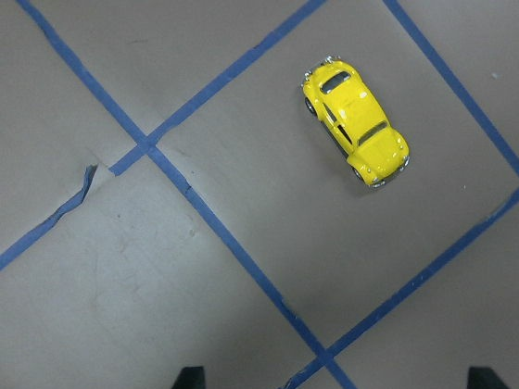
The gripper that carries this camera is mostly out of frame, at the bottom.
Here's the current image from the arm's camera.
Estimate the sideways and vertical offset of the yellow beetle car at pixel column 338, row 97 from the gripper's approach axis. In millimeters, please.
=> right 19 mm, up 139 mm
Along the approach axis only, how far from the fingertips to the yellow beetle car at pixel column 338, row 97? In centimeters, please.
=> 19.8 cm
